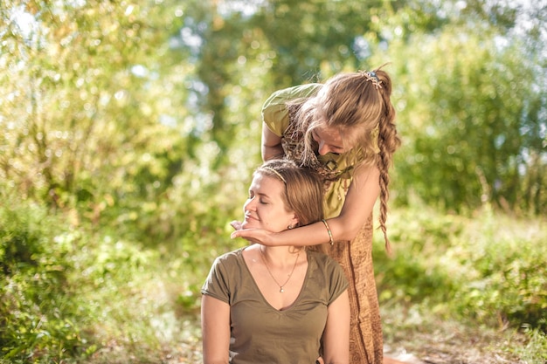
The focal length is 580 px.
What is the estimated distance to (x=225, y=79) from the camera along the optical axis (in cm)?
1466

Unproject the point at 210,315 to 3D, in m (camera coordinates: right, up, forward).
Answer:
(-0.27, -0.57, 2.48)

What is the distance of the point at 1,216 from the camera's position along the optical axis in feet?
12.7

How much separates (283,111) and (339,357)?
3.95ft

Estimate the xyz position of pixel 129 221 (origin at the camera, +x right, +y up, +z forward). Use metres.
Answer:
(-1.59, -0.44, 6.40)

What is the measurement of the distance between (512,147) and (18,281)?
657cm

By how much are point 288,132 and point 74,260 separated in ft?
7.14

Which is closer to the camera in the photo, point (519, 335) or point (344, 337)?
point (344, 337)

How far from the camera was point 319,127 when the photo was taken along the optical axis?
261cm

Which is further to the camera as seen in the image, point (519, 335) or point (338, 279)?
point (519, 335)

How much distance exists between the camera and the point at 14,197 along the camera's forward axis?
4.28m

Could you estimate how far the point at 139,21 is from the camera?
5.35 m

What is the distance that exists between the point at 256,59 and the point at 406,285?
6.20 metres

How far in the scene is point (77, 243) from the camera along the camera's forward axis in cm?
463

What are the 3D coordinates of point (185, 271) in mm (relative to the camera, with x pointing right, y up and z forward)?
(-821, -841, 5398)

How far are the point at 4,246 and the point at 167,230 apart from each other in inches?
120

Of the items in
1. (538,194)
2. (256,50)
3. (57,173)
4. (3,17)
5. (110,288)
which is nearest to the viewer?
(3,17)

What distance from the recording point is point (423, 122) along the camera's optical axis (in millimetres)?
8562

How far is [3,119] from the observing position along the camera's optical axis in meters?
4.30

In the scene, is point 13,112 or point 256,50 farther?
point 256,50

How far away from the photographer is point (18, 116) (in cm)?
468

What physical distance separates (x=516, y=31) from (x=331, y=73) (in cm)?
338

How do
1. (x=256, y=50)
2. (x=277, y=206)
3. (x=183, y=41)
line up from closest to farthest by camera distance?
(x=277, y=206)
(x=256, y=50)
(x=183, y=41)
